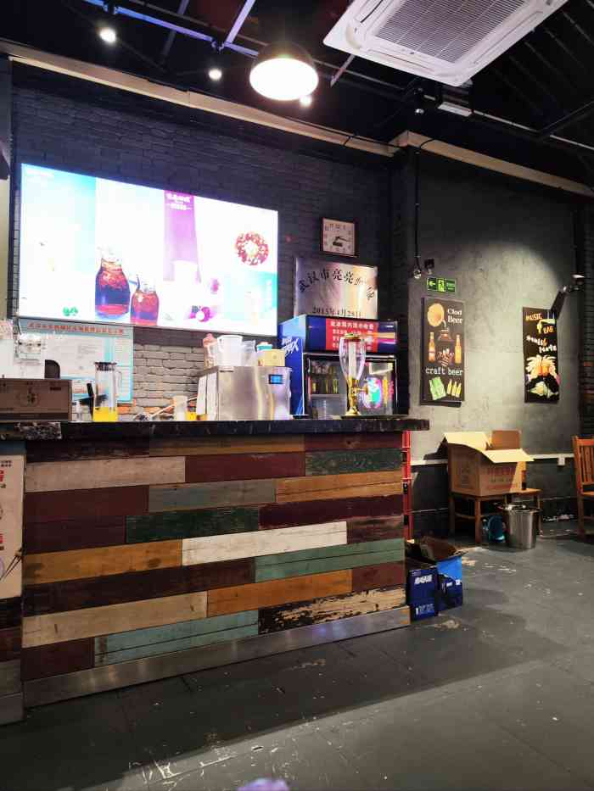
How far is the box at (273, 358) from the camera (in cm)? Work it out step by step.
Endpoints: (258, 357), (285, 357)
Physical size ~ 22.2 cm
Apparent size = 285 - 258 = 27 px
Focal length ~ 550 px
Distance = focal length * physical size / apparent size = 550 * 22.2 / 27 = 452.2 cm
